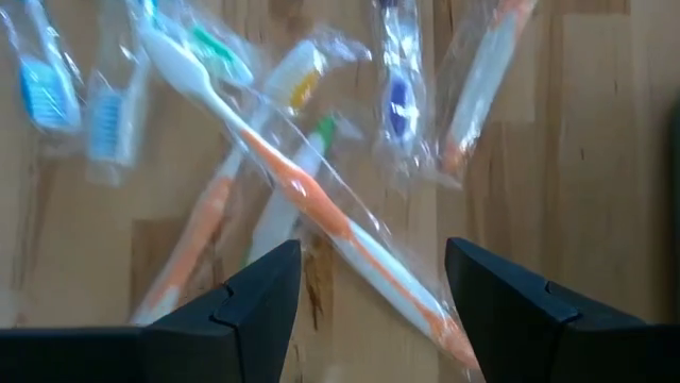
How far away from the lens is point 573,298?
66 millimetres

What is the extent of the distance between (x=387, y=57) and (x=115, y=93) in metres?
0.115

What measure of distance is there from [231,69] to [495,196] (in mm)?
123

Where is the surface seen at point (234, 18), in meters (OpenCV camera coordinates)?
(-0.049, -0.075, 0.150)

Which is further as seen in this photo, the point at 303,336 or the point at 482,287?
the point at 303,336

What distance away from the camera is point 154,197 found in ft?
0.468

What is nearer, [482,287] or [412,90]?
[482,287]

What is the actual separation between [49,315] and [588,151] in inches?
9.23

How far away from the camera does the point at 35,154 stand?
0.474 feet

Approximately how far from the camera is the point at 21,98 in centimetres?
14.6

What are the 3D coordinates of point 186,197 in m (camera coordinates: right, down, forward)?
(-0.067, 0.003, 0.143)

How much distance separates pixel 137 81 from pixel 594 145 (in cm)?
19.4

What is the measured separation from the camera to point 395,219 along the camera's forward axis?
142 millimetres

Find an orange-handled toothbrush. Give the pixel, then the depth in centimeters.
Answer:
(319, 207), 13.3 centimeters

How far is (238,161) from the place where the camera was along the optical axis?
14.0 centimetres

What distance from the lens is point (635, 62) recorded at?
149 mm

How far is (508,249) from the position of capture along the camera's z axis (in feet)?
0.466
